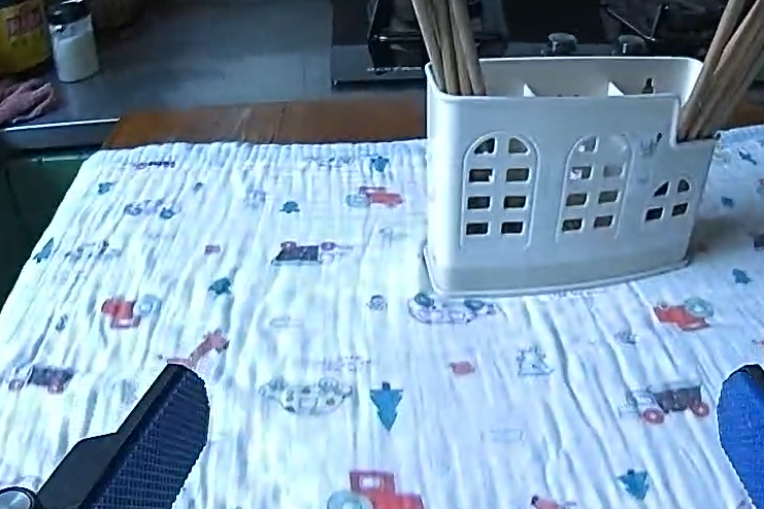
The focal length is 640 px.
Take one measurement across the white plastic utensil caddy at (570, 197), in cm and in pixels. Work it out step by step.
Physical size ≈ 15.6 cm
Opposite edges: (570, 57), (570, 287)
Size in pixels = 287 − 57 = 230 px
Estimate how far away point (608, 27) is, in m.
1.045
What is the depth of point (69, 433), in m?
0.288
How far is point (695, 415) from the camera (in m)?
0.331
